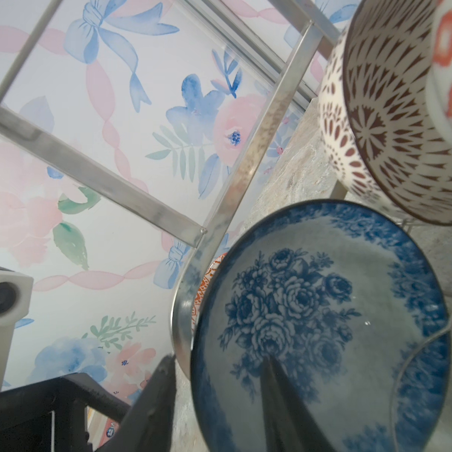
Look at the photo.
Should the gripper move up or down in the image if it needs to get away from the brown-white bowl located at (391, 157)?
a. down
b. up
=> a. down
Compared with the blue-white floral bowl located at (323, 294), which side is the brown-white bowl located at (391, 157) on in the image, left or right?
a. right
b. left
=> a. right
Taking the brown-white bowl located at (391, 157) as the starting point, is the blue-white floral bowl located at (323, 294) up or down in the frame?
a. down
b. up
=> a. down
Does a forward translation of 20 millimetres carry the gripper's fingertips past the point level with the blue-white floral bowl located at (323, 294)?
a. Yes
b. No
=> b. No
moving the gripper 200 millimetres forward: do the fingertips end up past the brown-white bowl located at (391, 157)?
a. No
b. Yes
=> b. Yes
